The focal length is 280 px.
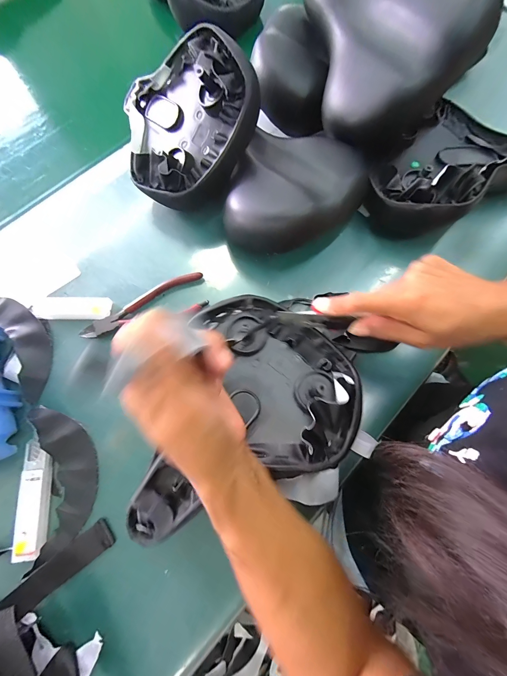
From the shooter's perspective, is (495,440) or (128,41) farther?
(128,41)

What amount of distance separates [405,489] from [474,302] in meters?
0.141

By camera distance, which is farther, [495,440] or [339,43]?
[339,43]

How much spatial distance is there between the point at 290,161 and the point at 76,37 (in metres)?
0.832

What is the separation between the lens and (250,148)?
0.355 meters

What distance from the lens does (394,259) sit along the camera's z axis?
39.7cm

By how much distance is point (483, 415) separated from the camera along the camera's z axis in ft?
0.600

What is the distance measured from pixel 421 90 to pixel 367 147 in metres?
0.068

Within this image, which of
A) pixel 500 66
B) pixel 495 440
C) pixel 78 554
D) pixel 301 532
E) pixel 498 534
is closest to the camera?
pixel 498 534

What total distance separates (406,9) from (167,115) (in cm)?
28.9

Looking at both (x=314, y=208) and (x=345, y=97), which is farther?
(x=345, y=97)

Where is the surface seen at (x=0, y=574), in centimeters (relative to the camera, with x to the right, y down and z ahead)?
(-24.3, 22.7, 26.4)

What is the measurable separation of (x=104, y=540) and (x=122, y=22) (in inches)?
43.24

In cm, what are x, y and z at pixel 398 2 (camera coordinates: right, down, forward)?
(15.9, -36.9, 30.2)

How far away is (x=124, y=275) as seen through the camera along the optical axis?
36.0 centimetres

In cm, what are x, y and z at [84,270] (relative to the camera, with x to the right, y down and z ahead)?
(-22.3, -8.9, 36.3)

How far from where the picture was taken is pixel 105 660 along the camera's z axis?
0.816 ft

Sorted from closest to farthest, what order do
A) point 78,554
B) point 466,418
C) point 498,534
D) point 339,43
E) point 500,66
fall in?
point 498,534 < point 466,418 < point 78,554 < point 339,43 < point 500,66

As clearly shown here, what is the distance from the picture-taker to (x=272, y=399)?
0.270 m

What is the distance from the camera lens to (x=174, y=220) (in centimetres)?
37.4

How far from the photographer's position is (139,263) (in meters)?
0.366

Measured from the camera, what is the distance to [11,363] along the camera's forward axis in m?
0.313

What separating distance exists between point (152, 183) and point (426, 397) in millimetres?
493
